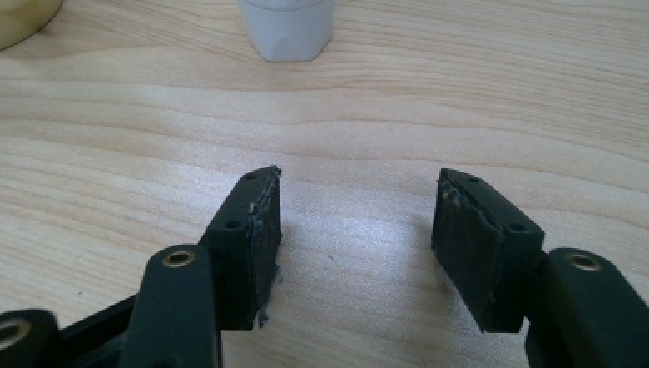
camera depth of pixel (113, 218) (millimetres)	113
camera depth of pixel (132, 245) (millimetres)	109
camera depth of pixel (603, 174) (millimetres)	121
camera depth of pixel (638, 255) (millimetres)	107
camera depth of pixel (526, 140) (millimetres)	128
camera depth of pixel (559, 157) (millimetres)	125
